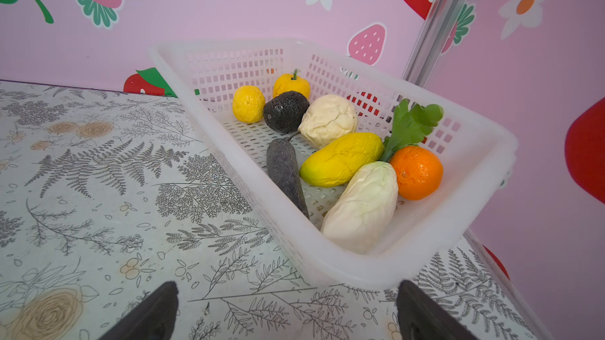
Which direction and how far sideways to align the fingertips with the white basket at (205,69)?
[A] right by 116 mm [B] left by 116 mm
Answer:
B
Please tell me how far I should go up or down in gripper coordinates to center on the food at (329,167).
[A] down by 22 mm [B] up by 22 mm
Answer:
A
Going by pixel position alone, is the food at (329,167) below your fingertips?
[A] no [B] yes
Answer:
A
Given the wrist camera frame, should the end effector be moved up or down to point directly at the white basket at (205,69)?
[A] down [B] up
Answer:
B
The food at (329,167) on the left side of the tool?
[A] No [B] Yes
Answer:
A
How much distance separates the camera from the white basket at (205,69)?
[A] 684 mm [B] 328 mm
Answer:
B
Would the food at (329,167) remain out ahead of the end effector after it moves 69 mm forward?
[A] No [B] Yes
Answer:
B
